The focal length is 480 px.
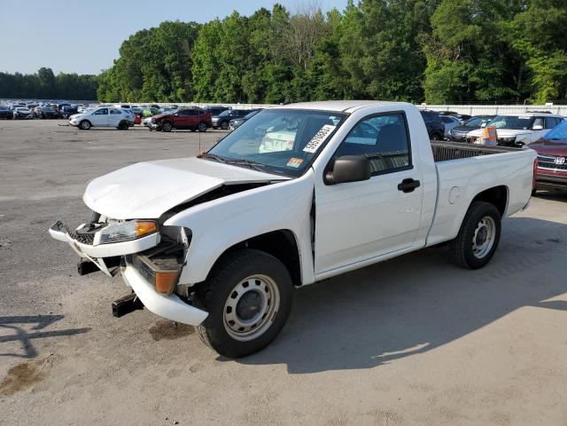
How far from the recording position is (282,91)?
71.6 meters

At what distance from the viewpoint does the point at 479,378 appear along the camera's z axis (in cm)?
344

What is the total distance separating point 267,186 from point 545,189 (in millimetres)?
7985

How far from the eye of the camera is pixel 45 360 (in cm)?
361

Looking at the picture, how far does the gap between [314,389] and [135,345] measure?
150 centimetres

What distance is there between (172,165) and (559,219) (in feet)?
22.4

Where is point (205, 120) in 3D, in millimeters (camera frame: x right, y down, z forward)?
(-5669, -6770, 35375)

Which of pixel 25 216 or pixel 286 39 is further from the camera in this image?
pixel 286 39

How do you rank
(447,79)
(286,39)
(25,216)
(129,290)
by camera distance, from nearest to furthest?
(129,290) < (25,216) < (447,79) < (286,39)

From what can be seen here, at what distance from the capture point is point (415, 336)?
401cm

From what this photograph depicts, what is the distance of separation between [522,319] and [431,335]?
975 millimetres

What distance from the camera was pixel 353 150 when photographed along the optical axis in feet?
13.6

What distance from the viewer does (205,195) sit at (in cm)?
356

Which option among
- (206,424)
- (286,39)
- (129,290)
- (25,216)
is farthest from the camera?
(286,39)

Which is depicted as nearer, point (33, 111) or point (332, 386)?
point (332, 386)

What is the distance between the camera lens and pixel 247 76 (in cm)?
7831

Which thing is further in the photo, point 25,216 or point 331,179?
point 25,216

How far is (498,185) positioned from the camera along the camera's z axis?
558 centimetres

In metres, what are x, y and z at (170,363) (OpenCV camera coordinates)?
(-0.84, 1.12, 3.59)

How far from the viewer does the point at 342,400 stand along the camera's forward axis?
10.4ft

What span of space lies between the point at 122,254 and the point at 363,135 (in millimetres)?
2267

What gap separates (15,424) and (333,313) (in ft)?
8.53

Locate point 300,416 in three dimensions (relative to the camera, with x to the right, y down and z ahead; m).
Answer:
(0.11, 1.27, 3.02)
